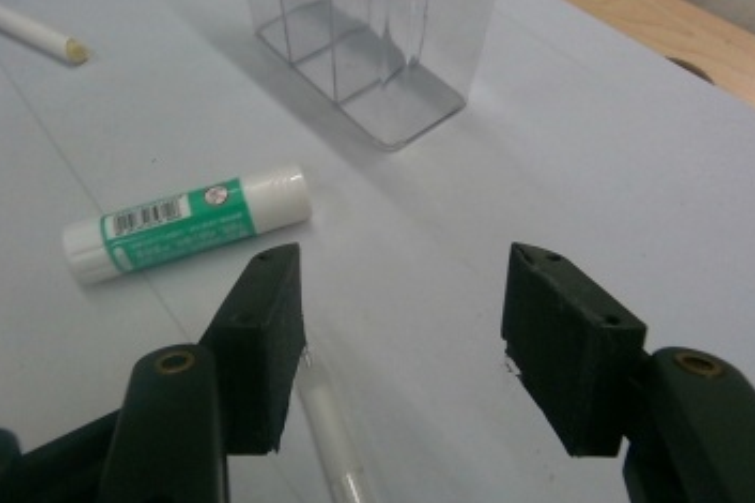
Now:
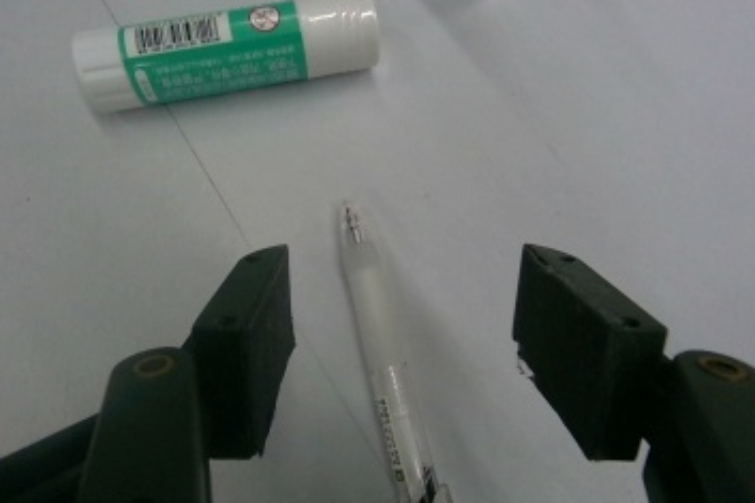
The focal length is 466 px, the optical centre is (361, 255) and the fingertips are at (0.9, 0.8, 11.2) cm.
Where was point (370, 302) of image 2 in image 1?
[324, 416]
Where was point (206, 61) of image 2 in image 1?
[171, 233]
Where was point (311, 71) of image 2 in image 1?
[258, 229]
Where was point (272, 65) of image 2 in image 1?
[225, 229]
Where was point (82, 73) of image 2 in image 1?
[70, 256]
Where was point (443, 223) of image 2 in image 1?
[382, 337]
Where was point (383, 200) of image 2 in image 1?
[328, 325]
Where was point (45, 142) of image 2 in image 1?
[38, 315]
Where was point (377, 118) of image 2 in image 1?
[318, 257]
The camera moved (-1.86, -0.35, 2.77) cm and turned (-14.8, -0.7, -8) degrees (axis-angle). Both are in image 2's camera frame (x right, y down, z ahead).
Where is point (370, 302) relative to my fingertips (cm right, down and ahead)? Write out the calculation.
Same point in image 1: (324, 416)
Lens distortion: small
Without the rotation = (324, 416) rotated by (14.8, 0.7, 8) degrees = (319, 284)
Parallax in x = 319 - 370 = -51 px
Pixels from centre = 319 - 361 = -42 px
Depth = (focal length · move right - pixels from centre · move ahead) / parallax = (466 · (-1.86) - (-42) · 2.77) / (-51) = (-866.76 - (-116.34)) / (-51) = -750.42 / (-51) = 14.7 cm
Right of the camera = (x - centre x) · depth / focal length = (370 - 361) · 14.7 / 466 = 0.3 cm
Down from the camera = (y - centre y) · depth / focal length = (302 - 255) · 14.7 / 466 = 1.5 cm
Offset = (right, down, depth) - fingertips = (0.3, 1.5, 14.7) - (0.9, 0.8, 11.2) = (-0.6, 0.7, 3.5) cm
Between the fingers? no
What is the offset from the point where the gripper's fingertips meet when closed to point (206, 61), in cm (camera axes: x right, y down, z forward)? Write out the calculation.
Same point in image 1: (171, 233)
Lens distortion: small
Without the rotation = (171, 233) rotated by (14.8, 0.7, 8) degrees = (181, 81)
Parallax in x = 181 - 206 = -25 px
Pixels from centre = 181 - 361 = -180 px
Depth = (focal length · move right - pixels from centre · move ahead) / parallax = (466 · (-1.86) - (-180) · 2.77) / (-25) = (-866.76 - (-498.6)) / (-25) = -368.16 / (-25) = 14.7 cm
Right of the camera = (x - centre x) · depth / focal length = (206 - 361) · 14.7 / 466 = -4.9 cm
Down from the camera = (y - centre y) · depth / focal length = (61 - 255) · 14.7 / 466 = -6.1 cm
Offset = (right, down, depth) - fingertips = (-4.9, -6.1, 14.7) - (0.9, 0.8, 11.2) = (-5.8, -6.9, 3.5) cm
Between the fingers? no
